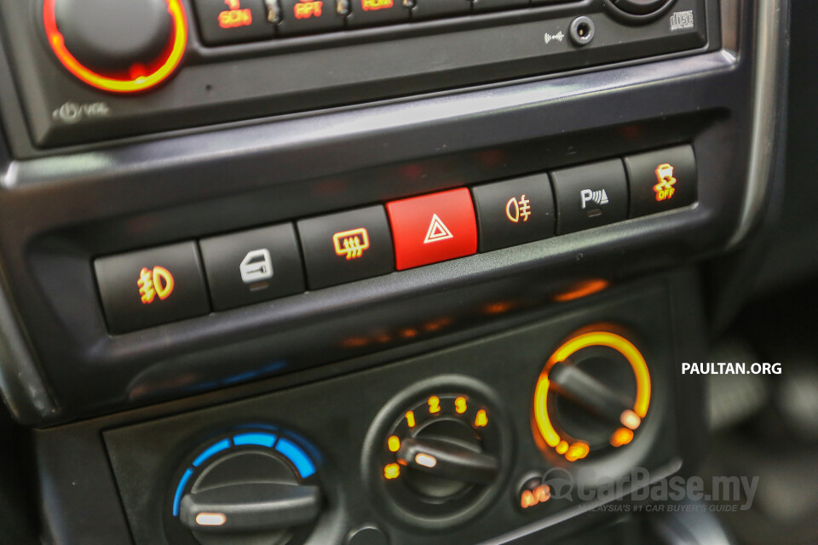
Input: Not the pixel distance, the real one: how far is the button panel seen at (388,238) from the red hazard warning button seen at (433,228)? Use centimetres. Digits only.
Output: 1.5
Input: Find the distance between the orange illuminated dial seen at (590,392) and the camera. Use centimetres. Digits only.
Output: 38.7
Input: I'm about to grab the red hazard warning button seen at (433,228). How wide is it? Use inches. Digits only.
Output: 1.1
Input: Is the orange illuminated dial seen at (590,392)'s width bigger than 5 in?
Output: Nope.
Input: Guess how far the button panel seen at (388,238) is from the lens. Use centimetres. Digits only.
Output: 32.8
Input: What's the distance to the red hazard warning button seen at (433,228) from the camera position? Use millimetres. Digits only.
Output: 332
